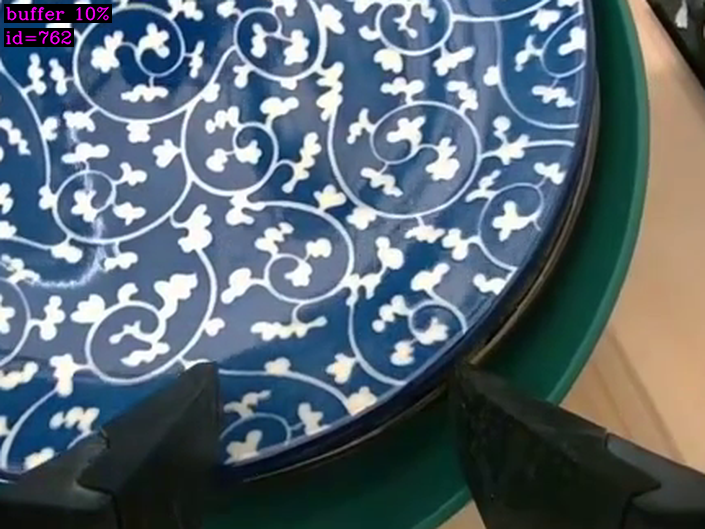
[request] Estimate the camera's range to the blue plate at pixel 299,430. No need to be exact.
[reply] Around 10 cm
